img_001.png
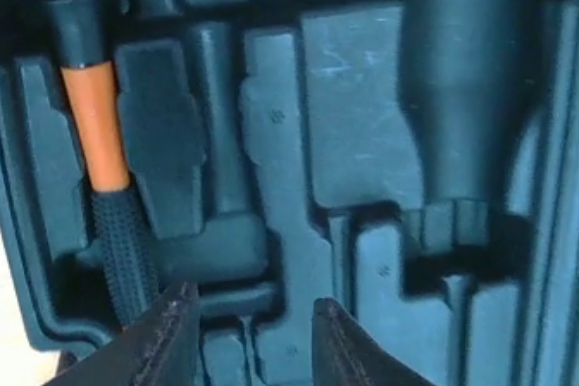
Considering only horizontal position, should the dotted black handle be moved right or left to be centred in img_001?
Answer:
right
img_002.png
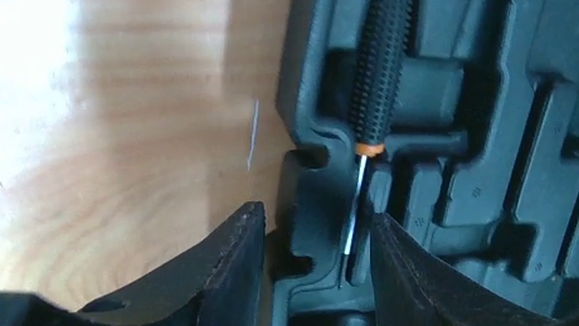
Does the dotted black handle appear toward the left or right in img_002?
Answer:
right
